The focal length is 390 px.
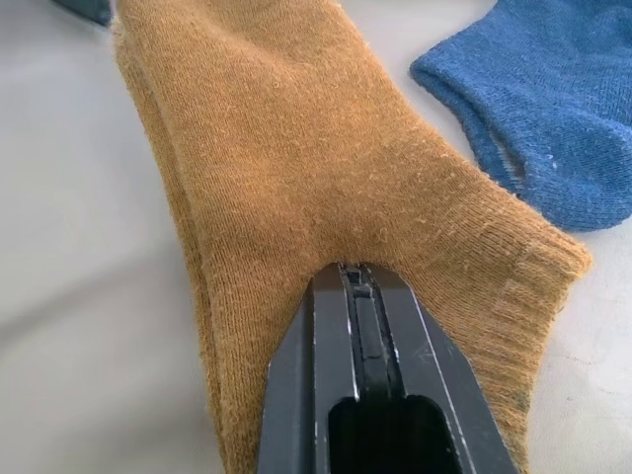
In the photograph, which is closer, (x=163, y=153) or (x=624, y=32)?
(x=163, y=153)

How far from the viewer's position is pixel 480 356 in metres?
0.082

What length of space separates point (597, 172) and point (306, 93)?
9.3 centimetres

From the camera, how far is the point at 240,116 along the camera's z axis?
0.106 metres

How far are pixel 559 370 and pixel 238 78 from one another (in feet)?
0.371

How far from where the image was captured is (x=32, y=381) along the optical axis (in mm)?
90

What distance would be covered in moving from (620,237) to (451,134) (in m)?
0.062

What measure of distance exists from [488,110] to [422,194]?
55mm

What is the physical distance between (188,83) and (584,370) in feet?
0.414

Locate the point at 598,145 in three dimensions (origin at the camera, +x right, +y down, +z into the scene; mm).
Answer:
(90, -28, 120)

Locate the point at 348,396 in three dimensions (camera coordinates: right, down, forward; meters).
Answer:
(0.005, 0.023, 0.056)

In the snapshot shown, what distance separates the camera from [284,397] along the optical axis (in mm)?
58

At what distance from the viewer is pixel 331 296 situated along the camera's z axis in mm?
79

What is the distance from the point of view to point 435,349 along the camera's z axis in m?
0.064

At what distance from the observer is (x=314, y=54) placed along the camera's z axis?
0.391ft

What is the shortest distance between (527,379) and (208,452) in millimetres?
69

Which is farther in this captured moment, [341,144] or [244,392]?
[341,144]

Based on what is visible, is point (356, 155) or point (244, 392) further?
point (356, 155)

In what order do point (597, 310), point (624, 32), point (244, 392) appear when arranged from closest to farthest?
point (244, 392), point (597, 310), point (624, 32)

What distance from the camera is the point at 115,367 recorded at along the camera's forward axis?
92 millimetres

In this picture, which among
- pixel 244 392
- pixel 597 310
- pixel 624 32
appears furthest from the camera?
pixel 624 32

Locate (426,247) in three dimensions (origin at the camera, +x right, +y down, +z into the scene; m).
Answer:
(0.028, 0.003, 0.094)

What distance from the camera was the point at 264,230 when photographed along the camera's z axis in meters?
0.092
